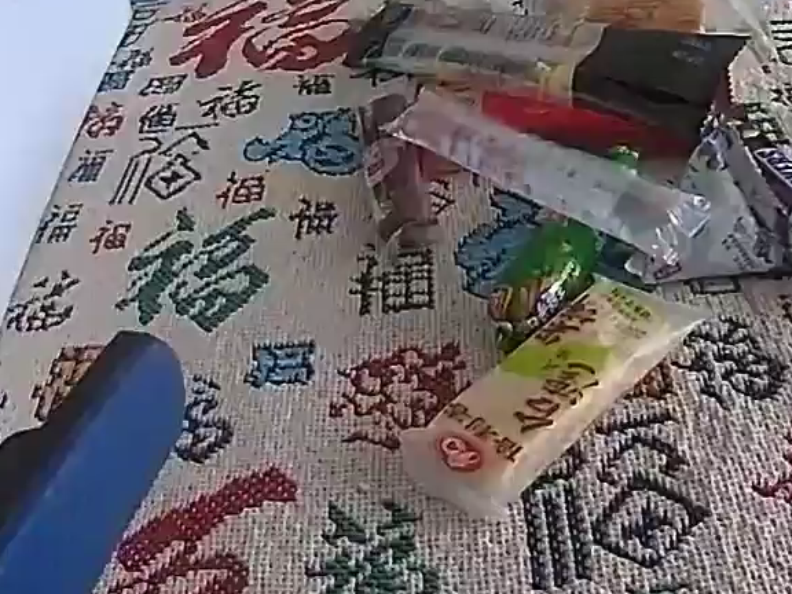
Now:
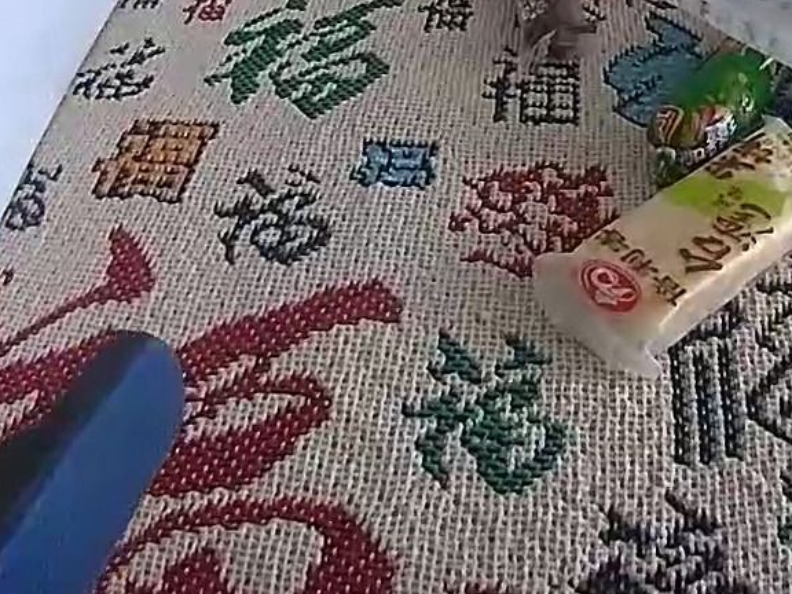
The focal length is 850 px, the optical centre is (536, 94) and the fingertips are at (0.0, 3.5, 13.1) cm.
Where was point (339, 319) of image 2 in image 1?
[246, 503]
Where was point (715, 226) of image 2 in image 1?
[545, 387]
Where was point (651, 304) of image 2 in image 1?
[493, 463]
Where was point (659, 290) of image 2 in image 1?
[498, 450]
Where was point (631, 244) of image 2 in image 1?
[474, 413]
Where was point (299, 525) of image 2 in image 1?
out of view
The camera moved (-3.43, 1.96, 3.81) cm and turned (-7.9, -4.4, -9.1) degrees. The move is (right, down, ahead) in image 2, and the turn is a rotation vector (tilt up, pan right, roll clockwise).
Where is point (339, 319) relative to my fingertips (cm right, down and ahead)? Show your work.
Match in image 1: (246, 503)
Lens distortion: too large to triangulate
Depth by eye ≈ 19.9 cm
Right of the camera ≈ -4.8 cm
Down from the camera ≈ 5.5 cm
From the fingertips = (right, down, depth) − fingertips = (-4.8, 5.5, 19.9) − (0.0, 3.5, 13.1) = (-4.8, 2.0, 6.8) cm
Is that point where the fingertips would close? no
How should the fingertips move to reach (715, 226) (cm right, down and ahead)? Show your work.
Match in image 1: (545, 387)
Lens distortion: small
Corrected for the turn = (545, 387) rotated by (7.9, 4.4, 9.1) degrees = (573, 265)
Parallax in x = 573 − 715 = -142 px
Pixels from centre = 573 − 536 = 37 px
Depth = (focal length × move right − pixels from centre × move ahead) / parallax = (850 × (-3.43) − 37 × 3.81) / (-142) = (-2915.5 − 140.97) / (-142) = -3056.47 / (-142) = 21.5 cm
Right of the camera = (x − centre x) × depth / focal length = (715 − 536) × 21.5 / 850 = 4.5 cm
Down from the camera = (y − centre y) × depth / focal length = (226 − 94) × 21.5 / 850 = 3.3 cm
From the fingertips = (right, down, depth) − fingertips = (4.5, 3.3, 21.5) − (0.0, 3.5, 13.1) = (4.5, -0.2, 8.4) cm
Is that point where the fingertips would close? no
